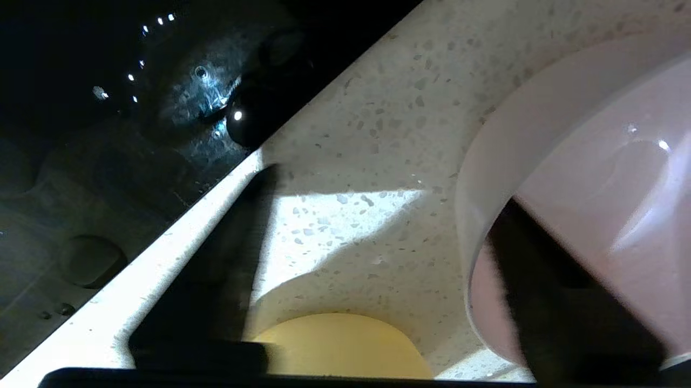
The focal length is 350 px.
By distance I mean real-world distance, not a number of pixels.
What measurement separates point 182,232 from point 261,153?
0.052m

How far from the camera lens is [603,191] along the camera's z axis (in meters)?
0.157

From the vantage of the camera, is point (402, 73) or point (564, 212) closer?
point (402, 73)

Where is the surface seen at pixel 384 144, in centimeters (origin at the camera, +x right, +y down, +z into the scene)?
(1.4, -2.0, 13.0)

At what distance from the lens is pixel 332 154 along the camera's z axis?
0.130 metres

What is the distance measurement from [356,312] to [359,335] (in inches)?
0.76

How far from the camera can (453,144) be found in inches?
5.31

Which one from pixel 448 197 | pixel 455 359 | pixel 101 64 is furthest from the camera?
pixel 455 359

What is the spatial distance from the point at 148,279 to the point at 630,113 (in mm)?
216

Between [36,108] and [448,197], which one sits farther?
[448,197]

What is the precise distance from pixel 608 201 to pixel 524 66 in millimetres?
84

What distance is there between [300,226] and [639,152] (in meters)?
0.149

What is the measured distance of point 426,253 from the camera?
164 mm

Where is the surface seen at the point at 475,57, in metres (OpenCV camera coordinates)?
(0.043, -0.047, 0.116)

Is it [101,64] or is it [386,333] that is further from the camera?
[386,333]

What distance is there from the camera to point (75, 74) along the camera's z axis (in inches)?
4.18

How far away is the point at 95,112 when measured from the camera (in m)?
0.113

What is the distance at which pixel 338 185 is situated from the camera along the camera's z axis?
0.452 feet

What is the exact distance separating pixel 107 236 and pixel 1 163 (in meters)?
0.040

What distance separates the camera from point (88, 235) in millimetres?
137

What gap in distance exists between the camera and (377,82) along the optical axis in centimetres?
11.8

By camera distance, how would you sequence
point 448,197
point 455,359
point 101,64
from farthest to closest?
1. point 455,359
2. point 448,197
3. point 101,64

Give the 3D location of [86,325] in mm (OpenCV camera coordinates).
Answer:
(-126, 61, 168)
